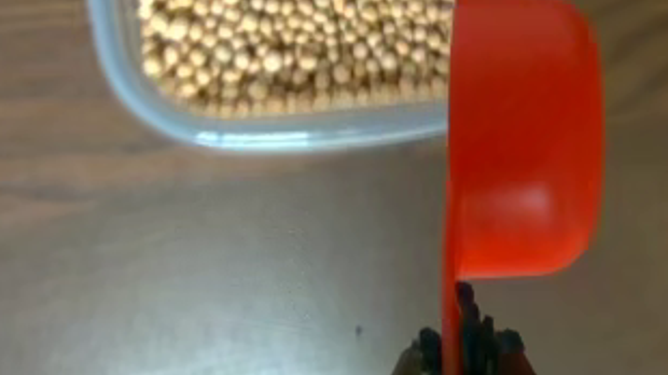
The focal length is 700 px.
front-most of the spot at (89, 337), the spot at (251, 87)	The spot at (251, 87)
camera-nearest of the spot at (270, 52) and the spot at (24, 264)	The spot at (270, 52)
lens-to-spot at (436, 231) distance	32.5 cm
